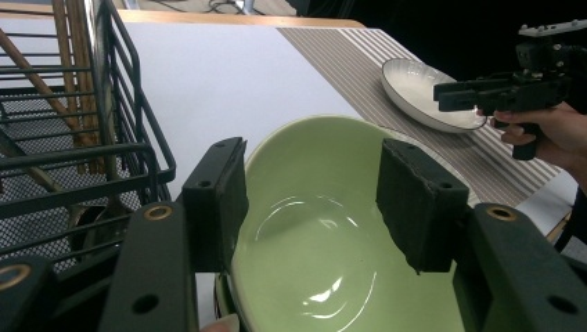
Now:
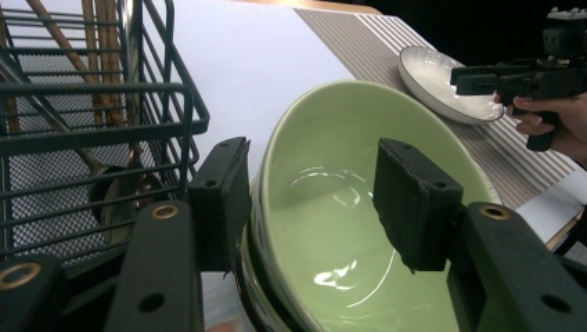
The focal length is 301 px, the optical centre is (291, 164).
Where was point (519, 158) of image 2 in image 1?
[507, 165]
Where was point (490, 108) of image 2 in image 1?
[473, 116]
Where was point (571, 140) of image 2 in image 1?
[553, 149]
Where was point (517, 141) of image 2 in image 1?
[501, 150]
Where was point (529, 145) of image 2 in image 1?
[515, 155]
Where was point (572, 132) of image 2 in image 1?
[553, 141]
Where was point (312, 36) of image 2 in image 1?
[295, 54]
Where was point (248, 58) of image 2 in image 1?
[232, 81]
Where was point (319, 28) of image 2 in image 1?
[302, 45]
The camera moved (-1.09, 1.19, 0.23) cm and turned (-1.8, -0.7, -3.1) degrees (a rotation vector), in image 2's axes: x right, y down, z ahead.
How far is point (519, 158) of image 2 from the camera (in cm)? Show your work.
Match in image 1: (507, 165)
Lens distortion: small
With the camera's turn undone = (507, 165) rotated by (1.8, 0.7, 3.1) degrees = (512, 167)
Shift in y = 167 − 158 = 9 px, too small to triangulate
Estimated depth ≈ 44.1 cm
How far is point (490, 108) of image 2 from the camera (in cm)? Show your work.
Match in image 1: (473, 116)
Lens distortion: small
With the camera's turn undone = (473, 116) rotated by (1.8, 0.7, 3.1) degrees = (482, 116)
Shift in x = 482 − 490 = -8 px, too small to triangulate
Estimated depth ≈ 45.4 cm
